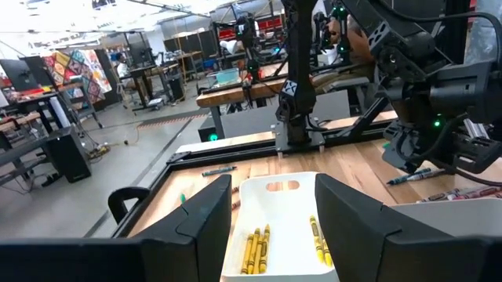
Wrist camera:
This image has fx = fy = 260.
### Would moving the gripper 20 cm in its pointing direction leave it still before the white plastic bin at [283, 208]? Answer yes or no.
yes

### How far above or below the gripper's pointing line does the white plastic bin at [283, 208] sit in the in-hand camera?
20.2 cm down

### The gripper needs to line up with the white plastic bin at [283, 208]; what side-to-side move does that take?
4.2 cm right

